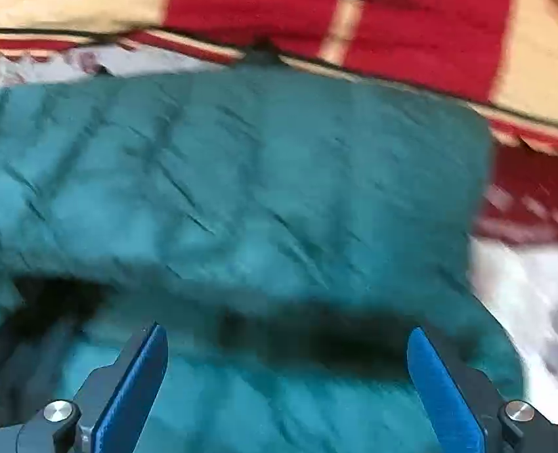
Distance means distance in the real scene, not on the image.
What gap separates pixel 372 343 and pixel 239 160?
103 mm

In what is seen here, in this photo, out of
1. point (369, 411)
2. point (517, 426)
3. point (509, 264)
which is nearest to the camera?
point (517, 426)

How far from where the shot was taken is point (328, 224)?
0.169 m

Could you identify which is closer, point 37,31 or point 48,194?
point 48,194

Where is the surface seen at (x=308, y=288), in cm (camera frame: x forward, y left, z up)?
(15.4, -1.1, -2.4)

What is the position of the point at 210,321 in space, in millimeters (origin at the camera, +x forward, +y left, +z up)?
(175, 30, -42)

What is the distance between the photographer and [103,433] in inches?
2.66

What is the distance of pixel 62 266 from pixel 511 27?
0.361 meters

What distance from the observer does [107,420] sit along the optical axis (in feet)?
0.234

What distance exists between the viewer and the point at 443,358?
92 mm

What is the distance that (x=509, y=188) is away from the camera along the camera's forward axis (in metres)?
0.288

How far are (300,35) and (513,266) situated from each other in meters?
0.232

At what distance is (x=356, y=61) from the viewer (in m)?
0.303

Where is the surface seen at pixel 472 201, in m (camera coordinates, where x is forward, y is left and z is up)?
(0.192, -0.099, 0.013)

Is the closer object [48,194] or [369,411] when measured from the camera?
[369,411]

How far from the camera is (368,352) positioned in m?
0.162

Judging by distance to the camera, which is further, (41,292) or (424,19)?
(424,19)

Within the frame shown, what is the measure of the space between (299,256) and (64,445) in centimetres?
11.4

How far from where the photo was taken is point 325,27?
0.958ft

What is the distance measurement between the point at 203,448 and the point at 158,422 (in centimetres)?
2.1

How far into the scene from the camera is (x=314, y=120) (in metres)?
0.208

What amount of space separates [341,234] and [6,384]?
166 millimetres

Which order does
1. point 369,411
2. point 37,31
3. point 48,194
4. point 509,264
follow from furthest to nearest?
point 37,31 > point 509,264 > point 48,194 > point 369,411
